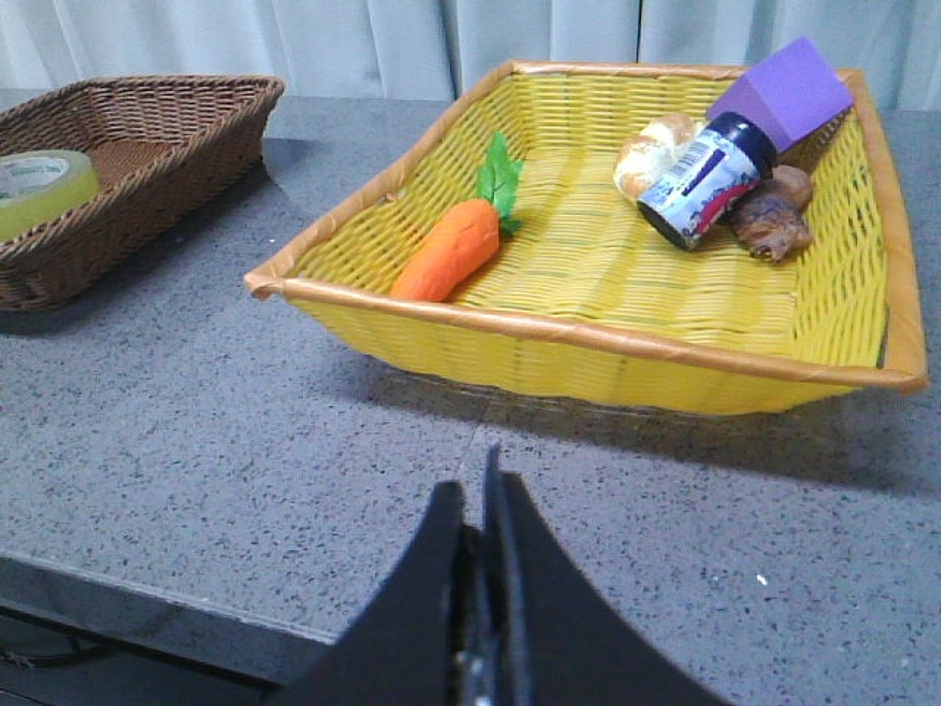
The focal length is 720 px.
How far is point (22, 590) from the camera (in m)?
0.331
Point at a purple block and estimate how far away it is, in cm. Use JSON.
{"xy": [788, 94], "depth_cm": 49.3}
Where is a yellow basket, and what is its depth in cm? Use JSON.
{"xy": [590, 309], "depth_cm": 42.6}
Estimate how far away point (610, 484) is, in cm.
32.5
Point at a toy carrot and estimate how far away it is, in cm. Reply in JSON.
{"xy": [462, 241], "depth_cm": 44.3}
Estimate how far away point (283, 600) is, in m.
0.290
